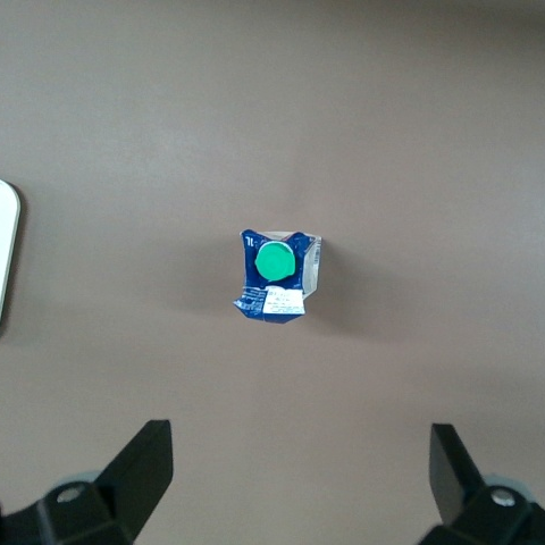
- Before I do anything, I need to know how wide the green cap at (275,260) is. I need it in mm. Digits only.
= 33
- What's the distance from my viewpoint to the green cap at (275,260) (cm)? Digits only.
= 37.7
